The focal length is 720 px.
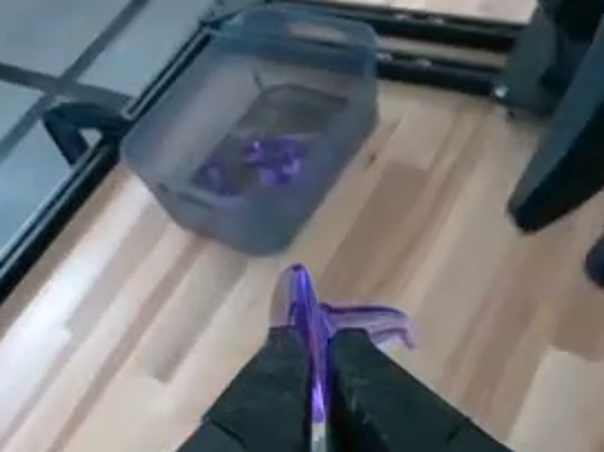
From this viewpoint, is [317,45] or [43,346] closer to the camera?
[43,346]

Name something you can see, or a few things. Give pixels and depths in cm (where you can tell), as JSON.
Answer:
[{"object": "grey tray", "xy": [259, 148], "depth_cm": 63.9}, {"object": "purple trinket", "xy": [306, 312]}]

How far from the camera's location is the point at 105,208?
25.09 inches

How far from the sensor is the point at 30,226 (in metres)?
0.63

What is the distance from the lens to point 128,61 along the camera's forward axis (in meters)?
2.28

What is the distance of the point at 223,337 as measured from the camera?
0.53 meters

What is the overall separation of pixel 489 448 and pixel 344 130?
0.52 metres

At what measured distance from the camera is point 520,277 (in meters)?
0.50

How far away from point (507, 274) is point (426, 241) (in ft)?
0.21

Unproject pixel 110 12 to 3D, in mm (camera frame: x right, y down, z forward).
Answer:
(-671, -746, 2492)

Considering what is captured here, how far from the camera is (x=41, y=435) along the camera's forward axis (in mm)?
508

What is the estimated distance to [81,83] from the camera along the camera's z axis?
2.27 metres

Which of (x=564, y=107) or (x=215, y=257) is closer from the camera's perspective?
(x=564, y=107)

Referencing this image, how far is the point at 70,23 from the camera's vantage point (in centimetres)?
251.5

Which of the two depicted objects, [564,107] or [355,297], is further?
[355,297]

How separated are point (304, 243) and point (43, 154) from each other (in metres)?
1.73

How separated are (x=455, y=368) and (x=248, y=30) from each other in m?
0.35

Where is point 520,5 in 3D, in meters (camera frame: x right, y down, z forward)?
(0.197, -0.200, 0.674)
